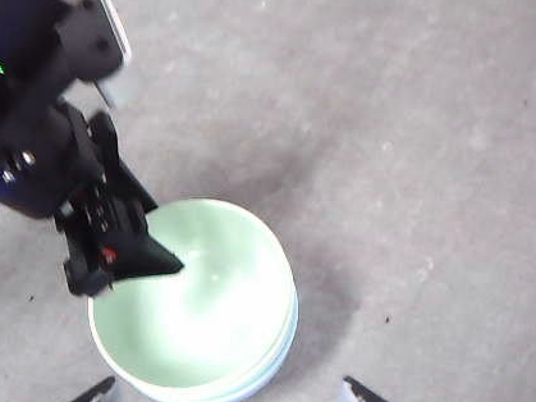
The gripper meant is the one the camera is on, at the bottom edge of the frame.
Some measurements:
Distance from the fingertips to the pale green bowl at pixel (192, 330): 29 centimetres.
